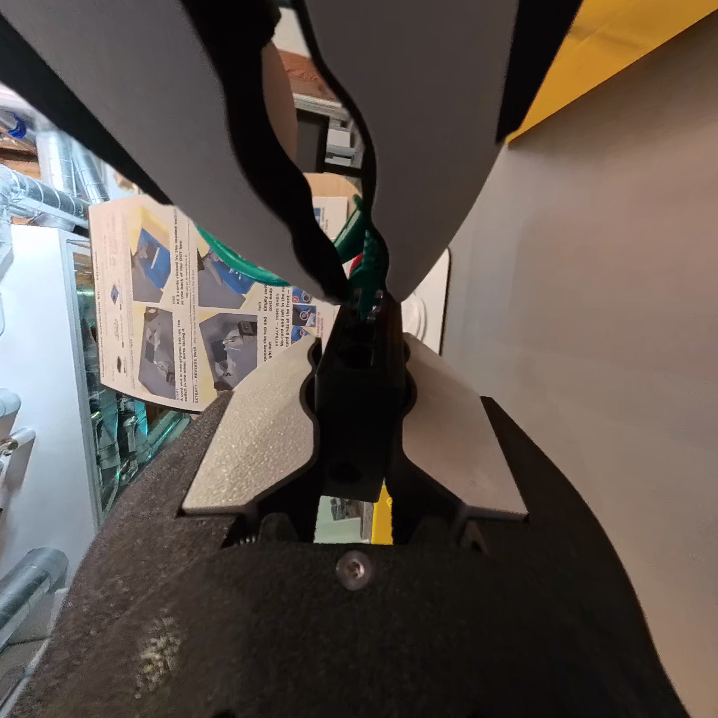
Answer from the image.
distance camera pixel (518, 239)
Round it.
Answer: 29 centimetres.
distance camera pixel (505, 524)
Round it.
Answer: 6 centimetres.
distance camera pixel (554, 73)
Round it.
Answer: 20 centimetres.
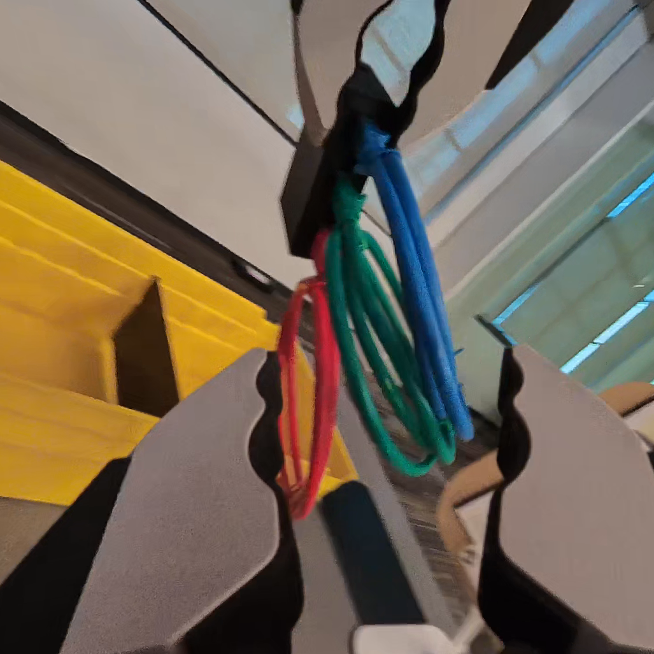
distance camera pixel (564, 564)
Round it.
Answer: 6 centimetres.
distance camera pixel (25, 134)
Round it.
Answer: 256 centimetres.
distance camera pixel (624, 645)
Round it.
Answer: 5 centimetres.
